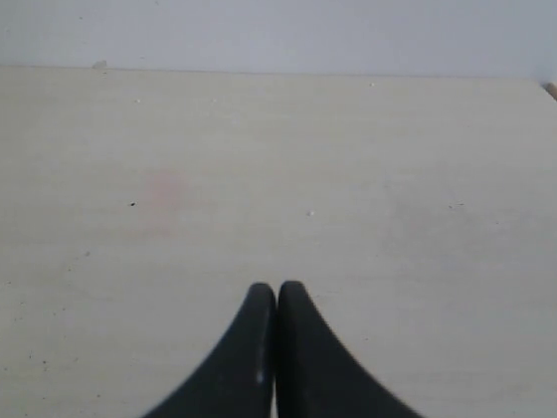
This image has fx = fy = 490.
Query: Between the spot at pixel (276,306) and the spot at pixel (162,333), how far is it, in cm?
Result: 23.9
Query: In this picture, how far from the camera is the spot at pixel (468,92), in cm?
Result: 63.2
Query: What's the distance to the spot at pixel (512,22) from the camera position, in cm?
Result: 61.9
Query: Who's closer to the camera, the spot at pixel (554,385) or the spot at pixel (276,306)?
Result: spot at pixel (276,306)
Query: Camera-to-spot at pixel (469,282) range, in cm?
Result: 36.7
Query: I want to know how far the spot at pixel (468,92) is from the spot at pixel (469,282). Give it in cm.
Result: 35.1
